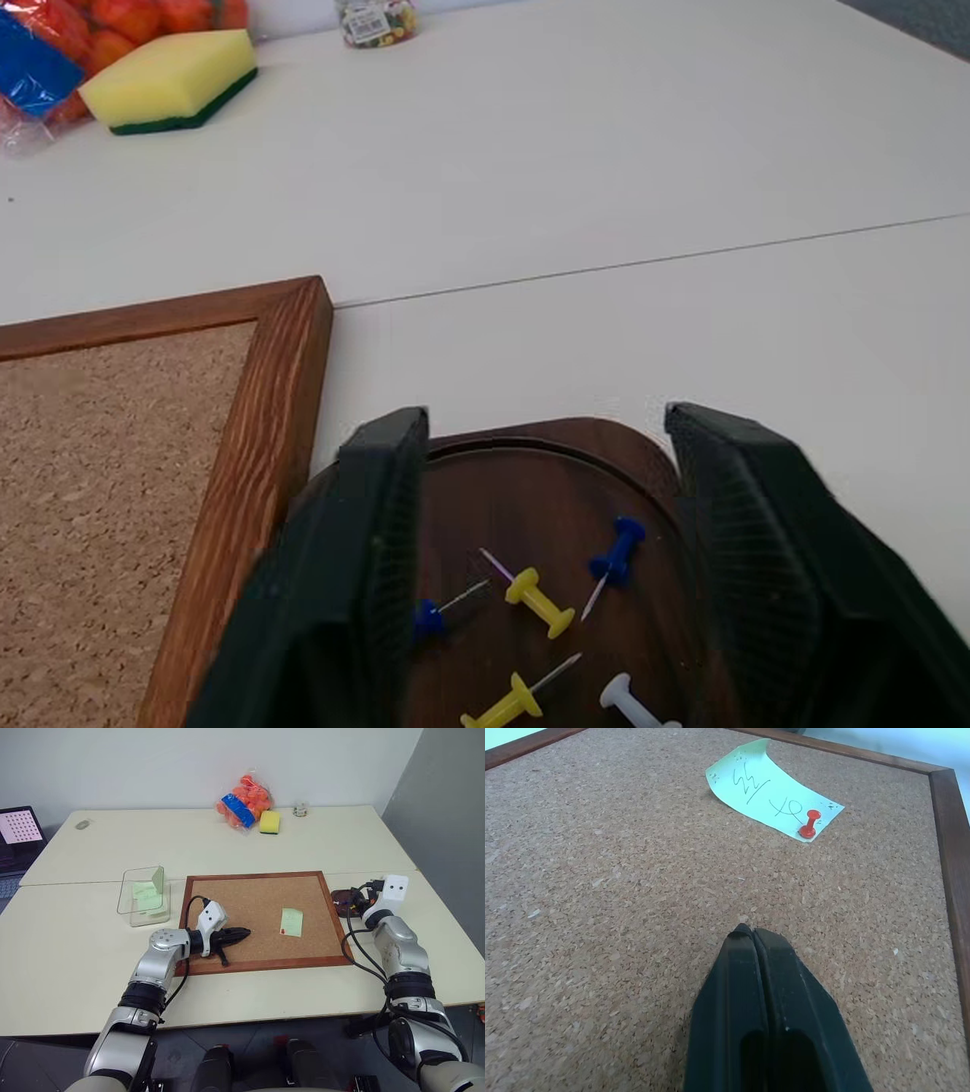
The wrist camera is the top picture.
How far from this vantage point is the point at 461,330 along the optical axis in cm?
21.2

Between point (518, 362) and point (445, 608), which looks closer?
point (445, 608)

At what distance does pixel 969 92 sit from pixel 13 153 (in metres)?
0.575

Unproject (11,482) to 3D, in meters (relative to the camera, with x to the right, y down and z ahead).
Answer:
(-0.131, 0.033, 0.170)

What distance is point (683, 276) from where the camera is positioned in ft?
0.719

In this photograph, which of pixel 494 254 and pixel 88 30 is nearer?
pixel 494 254

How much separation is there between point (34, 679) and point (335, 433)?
0.087m

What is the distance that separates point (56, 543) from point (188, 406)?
4.8 centimetres

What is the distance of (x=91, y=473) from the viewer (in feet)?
0.557

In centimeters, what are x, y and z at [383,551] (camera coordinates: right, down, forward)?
(-1.1, 1.9, 6.4)

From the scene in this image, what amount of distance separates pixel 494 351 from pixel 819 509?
140mm

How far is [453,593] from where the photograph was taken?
13.9 cm

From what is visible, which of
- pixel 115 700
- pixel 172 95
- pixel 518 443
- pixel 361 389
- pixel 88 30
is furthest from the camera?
pixel 88 30

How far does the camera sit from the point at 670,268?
0.223 metres

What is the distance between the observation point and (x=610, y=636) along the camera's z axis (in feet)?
0.418

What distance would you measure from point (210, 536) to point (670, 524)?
0.107 meters

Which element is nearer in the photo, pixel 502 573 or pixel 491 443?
pixel 502 573

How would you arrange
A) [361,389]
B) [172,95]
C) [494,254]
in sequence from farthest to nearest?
1. [172,95]
2. [494,254]
3. [361,389]

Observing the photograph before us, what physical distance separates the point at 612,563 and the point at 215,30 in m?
0.559

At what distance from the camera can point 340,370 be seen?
0.668 feet

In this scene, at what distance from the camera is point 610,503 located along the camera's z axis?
0.489ft

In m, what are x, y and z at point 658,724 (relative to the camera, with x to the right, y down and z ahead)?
(0.031, 0.064, 0.109)

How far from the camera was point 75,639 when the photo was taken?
134mm
